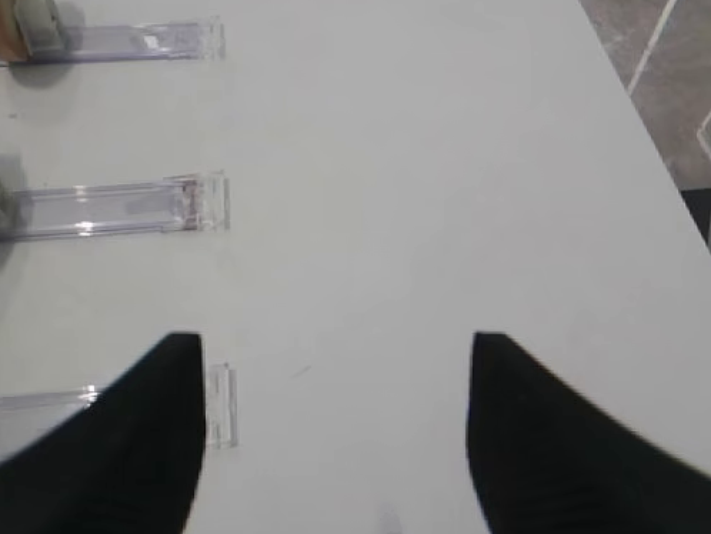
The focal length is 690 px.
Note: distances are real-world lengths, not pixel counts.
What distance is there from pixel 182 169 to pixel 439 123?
166 millimetres

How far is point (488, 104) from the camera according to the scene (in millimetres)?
462

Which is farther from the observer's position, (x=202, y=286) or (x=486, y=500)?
(x=202, y=286)

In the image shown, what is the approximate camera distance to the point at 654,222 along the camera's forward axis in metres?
0.417

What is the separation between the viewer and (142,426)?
0.087 meters

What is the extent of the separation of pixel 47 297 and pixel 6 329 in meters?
0.025

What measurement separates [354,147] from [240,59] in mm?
111

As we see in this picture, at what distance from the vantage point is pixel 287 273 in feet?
1.250

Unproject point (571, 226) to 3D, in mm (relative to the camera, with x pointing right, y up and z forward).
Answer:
(126, 24, 410)

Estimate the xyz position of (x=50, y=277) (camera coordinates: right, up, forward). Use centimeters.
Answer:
(-16.2, -0.6, 37.0)

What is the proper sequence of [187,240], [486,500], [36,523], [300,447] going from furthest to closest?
[187,240] → [300,447] → [486,500] → [36,523]

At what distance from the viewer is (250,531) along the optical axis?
30.9 centimetres

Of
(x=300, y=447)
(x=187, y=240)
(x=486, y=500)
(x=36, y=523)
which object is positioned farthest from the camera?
(x=187, y=240)

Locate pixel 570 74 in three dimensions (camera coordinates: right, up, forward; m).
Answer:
(0.149, 0.133, 0.484)

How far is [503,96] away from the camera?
46.8 centimetres

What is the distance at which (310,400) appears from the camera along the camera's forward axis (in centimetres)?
34.3

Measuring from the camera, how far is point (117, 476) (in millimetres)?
77

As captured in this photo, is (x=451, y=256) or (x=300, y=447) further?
(x=451, y=256)

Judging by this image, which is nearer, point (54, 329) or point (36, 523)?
point (36, 523)

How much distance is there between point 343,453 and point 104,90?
282mm

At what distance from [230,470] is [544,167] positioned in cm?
25.8

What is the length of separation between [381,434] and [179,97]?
0.838 feet

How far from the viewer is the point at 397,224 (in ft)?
1.323
